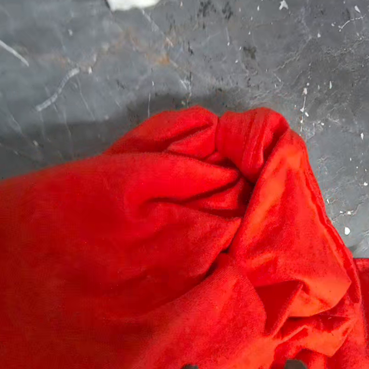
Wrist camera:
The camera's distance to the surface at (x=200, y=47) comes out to 23.8 centimetres.
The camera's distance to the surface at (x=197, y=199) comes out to 17.3 centimetres.
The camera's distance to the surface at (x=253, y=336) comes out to 14.4 centimetres.
